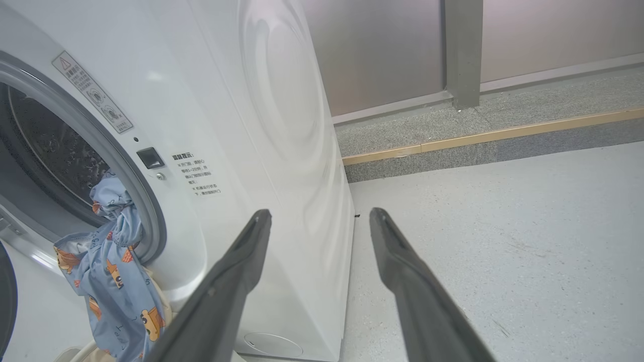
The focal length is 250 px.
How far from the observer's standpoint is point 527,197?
680 mm

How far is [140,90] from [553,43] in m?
1.34

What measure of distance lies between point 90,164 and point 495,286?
84.2cm

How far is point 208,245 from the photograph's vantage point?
0.982 ft

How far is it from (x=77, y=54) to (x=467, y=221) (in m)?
0.80

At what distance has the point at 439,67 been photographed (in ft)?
3.32

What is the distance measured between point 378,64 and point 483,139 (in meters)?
0.51

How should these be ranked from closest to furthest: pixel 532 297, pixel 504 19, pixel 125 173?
pixel 125 173, pixel 532 297, pixel 504 19

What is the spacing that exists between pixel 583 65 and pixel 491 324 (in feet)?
3.72

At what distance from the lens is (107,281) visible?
0.37m

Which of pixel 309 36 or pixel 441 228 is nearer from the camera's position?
pixel 309 36

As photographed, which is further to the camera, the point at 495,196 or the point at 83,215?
the point at 495,196

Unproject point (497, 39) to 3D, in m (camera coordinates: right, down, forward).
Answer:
(0.688, -0.541, 0.931)

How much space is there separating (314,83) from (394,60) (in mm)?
654

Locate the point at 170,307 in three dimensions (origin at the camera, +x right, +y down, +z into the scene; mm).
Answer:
(-247, 214, 404)

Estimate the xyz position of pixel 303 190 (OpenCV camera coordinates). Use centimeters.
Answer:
(-2.7, 1.8, 39.3)

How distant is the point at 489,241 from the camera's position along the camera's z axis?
1.977 ft

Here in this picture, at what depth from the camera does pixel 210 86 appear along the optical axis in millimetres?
215

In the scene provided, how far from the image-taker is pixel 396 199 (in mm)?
828

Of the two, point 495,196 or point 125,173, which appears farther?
point 495,196

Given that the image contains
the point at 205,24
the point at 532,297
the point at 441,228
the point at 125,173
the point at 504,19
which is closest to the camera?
the point at 205,24

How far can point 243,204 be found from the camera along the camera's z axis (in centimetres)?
25.4

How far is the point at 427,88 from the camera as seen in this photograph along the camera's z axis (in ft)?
3.48
